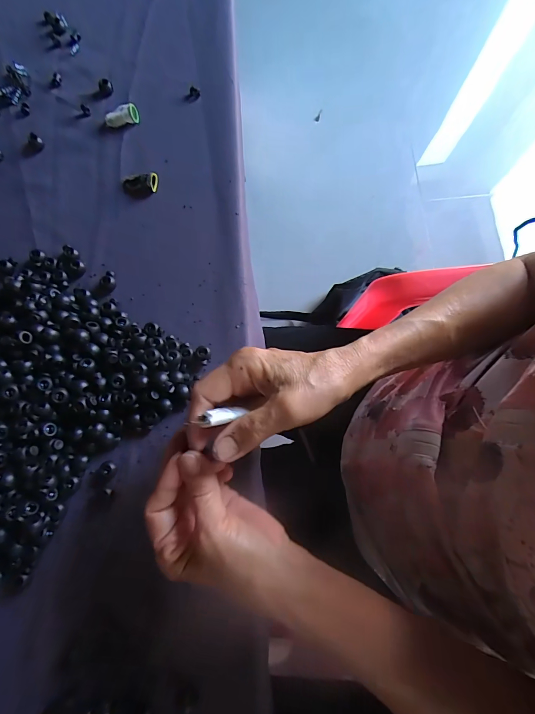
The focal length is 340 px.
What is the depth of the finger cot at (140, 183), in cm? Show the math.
Edge pixels: (122, 188), (159, 181)
Actual size ≈ 4.1 cm
Size in pixels = sqrt((159 - 122)^2 + (188 - 181)^2) = 38 px
Distance from the camera = focal length * actual size / size in pixels = 340 * 4.1 / 38 = 36.7 cm
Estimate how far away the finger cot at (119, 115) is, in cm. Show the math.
Edge pixels: (104, 119), (139, 113)
Actual size ≈ 4.0 cm
Size in pixels = sqrt((139 - 104)^2 + (119 - 113)^2) = 36 px
Distance from the camera = focal length * actual size / size in pixels = 340 * 4.0 / 36 = 37.8 cm
